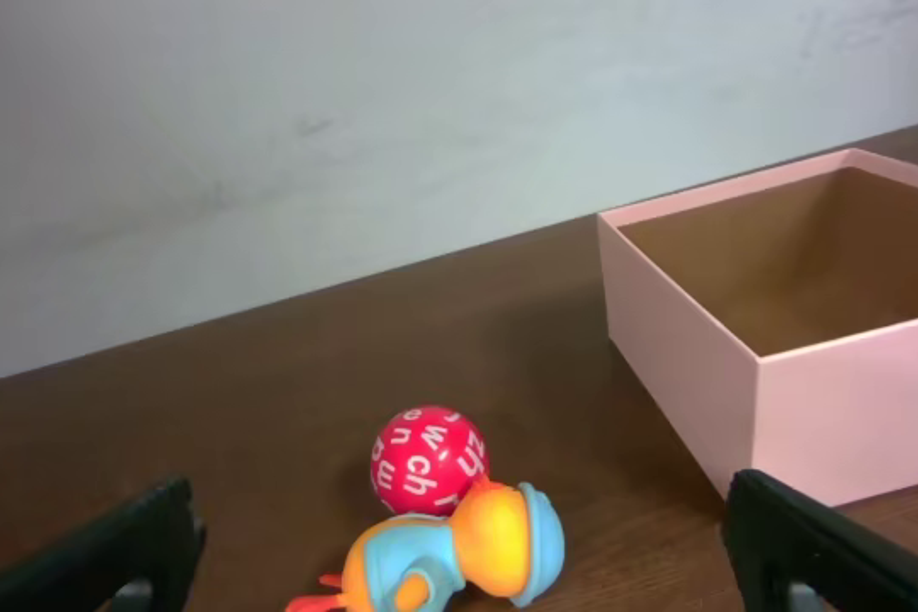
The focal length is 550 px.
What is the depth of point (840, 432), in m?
0.245
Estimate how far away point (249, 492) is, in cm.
36.9
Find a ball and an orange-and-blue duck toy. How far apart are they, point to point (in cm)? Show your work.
Ball: at (429, 458), depth ≈ 28.8 cm
Orange-and-blue duck toy: at (493, 546), depth ≈ 24.5 cm
Gap across the image ≈ 4.2 cm
Depth gap = 28.8 − 24.5 = 4.3 cm
Total distance = √(gap across the image² + depth gap²) = √(4.2² + 4.3²) = 6.0 cm
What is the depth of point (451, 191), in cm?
61.5
